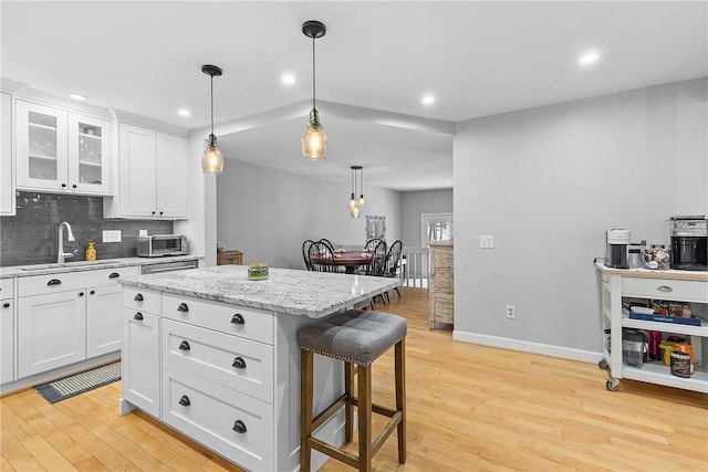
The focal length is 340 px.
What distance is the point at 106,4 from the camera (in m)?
1.76

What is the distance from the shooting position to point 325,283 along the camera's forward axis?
199cm

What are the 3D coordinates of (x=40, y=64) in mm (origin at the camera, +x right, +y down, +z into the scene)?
(-2230, -1219, 2389)

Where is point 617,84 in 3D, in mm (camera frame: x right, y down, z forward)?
(2120, -1218, 2699)

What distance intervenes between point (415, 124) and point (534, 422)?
2.74 meters

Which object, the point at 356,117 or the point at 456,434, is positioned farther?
the point at 356,117

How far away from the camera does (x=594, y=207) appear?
2965 mm

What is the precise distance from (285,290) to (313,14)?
151cm

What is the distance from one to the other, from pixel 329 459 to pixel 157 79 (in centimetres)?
291

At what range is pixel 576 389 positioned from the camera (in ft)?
8.20

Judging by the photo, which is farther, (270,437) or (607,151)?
(607,151)

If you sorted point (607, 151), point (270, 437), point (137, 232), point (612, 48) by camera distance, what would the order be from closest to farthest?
1. point (270, 437)
2. point (612, 48)
3. point (607, 151)
4. point (137, 232)

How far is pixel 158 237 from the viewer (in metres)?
3.61

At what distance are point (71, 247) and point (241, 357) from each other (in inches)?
110

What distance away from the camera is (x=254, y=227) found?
17.4ft

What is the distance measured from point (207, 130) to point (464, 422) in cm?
374

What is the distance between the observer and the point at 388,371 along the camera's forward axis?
9.30 ft

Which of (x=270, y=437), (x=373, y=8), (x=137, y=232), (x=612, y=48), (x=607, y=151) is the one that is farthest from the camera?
(x=137, y=232)

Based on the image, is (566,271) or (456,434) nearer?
(456,434)

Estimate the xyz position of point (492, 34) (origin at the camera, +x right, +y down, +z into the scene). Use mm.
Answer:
(842, -1221, 2037)

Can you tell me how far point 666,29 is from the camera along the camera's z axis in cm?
197

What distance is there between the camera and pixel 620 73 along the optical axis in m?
2.51

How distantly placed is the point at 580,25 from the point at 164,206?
3.97 metres
